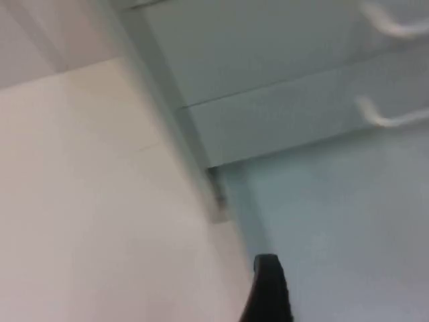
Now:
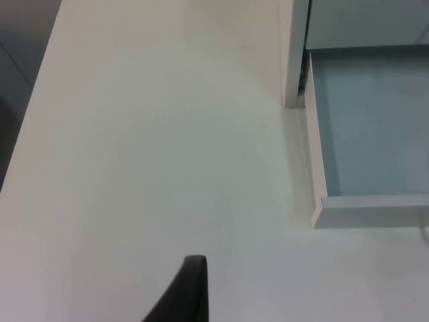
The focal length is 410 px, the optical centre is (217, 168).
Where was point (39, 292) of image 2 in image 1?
out of view
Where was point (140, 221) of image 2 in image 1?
out of view
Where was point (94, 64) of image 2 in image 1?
out of view
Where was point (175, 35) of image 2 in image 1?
[67, 148]
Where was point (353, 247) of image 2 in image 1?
out of view
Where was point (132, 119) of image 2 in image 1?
[16, 281]
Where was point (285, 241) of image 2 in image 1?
out of view
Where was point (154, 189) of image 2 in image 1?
out of view
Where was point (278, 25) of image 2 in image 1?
hidden
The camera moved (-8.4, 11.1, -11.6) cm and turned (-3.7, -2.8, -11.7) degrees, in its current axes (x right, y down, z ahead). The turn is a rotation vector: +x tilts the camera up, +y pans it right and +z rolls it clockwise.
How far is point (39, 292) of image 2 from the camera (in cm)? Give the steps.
Same point in image 1: out of view, so can't triangulate
Depth ≈ 43.7 cm
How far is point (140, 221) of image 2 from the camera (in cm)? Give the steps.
Same point in image 1: out of view, so can't triangulate
Depth ≈ 46.9 cm
